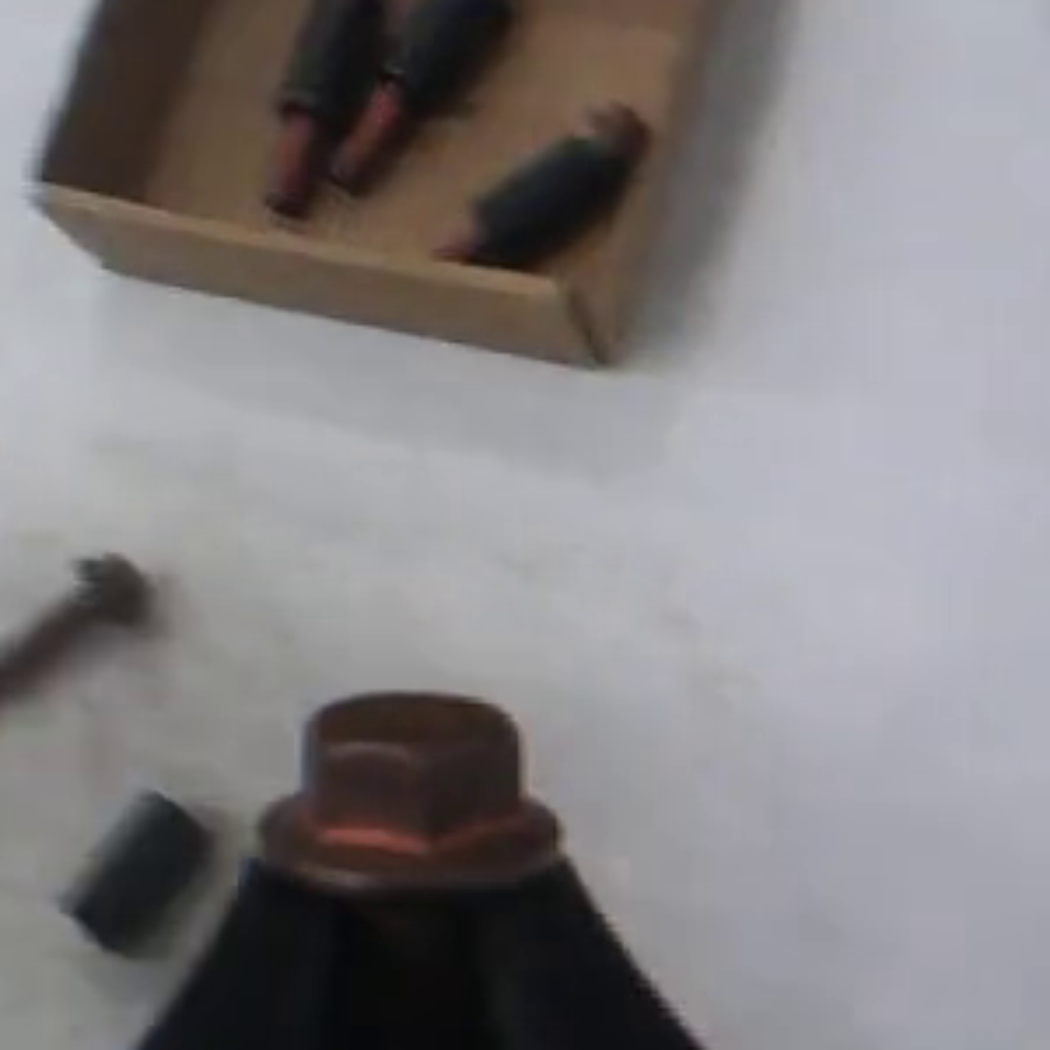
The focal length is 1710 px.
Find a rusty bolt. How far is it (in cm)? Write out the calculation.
Location: (411, 803)
Opposite edges: (411, 694), (411, 890)
Size in the image = 890 - 694 = 196 px
True size ≈ 1.3 cm
Distance from the camera = focal length * true size / size in the image = 1710 * 1.3 / 196 = 11.3 cm
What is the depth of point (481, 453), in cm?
42.5
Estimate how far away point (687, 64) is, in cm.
42.6
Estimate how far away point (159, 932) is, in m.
0.400
